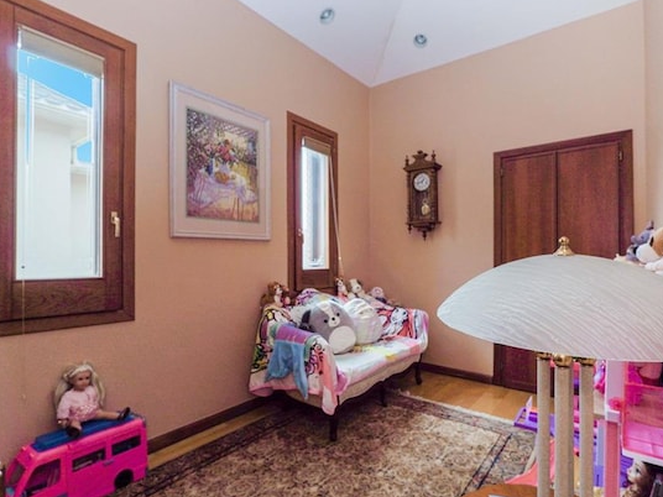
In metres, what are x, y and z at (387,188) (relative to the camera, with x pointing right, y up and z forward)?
(0.60, 0.64, 3.85)

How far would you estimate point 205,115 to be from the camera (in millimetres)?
2372

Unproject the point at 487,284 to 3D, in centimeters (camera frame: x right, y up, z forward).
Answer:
(29, -7, 67)

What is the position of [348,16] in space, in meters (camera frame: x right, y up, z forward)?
(0.14, 1.97, 3.10)

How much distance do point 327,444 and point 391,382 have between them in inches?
44.7

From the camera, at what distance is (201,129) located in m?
2.34

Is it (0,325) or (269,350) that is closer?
(0,325)

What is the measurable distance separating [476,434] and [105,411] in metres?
2.12

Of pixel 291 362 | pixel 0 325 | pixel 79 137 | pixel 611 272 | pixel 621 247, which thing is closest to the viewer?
pixel 611 272

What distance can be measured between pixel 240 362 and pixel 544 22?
3589mm

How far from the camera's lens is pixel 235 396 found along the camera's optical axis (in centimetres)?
251

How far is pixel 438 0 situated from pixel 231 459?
3.72m

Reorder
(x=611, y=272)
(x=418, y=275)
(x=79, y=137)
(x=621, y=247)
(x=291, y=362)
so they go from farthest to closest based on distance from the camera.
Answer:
(x=418, y=275)
(x=621, y=247)
(x=291, y=362)
(x=79, y=137)
(x=611, y=272)

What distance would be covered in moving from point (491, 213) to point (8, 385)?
340cm

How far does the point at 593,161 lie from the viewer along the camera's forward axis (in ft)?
9.11

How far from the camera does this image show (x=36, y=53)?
175cm

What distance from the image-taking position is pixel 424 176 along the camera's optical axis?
347cm

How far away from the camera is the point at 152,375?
2.07 meters

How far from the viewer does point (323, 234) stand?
3435 mm

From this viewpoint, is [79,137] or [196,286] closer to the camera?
[79,137]

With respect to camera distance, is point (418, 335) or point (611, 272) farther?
point (418, 335)

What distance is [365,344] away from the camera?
2758 mm

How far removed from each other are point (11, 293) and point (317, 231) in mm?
2250
